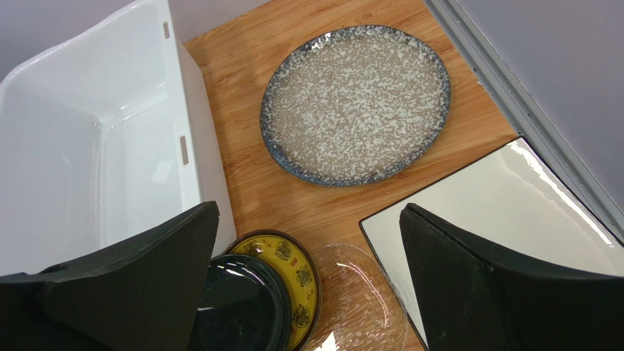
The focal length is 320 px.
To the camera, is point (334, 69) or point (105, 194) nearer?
point (334, 69)

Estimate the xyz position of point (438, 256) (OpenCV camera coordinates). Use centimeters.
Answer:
(4.4, 2.8, 10.5)

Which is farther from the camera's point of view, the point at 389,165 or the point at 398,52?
the point at 398,52

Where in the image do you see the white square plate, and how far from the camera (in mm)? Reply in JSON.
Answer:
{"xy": [513, 201], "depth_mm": 356}

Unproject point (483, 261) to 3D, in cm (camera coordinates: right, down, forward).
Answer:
(4.5, 2.2, 7.9)

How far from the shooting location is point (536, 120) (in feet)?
1.295

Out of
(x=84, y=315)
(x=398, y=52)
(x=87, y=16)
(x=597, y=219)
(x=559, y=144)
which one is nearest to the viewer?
(x=84, y=315)

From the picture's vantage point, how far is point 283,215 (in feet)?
1.421

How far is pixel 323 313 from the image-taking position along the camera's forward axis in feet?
1.207

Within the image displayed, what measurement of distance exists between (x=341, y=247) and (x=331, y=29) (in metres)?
0.374

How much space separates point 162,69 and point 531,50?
581mm

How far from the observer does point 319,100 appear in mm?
479

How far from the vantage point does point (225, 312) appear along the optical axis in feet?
1.163

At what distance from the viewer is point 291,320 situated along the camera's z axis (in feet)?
1.110

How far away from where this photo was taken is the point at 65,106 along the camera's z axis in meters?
0.559

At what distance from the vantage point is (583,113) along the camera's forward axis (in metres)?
0.354

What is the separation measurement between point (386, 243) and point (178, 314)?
0.941 feet

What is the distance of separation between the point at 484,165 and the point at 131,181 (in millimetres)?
538
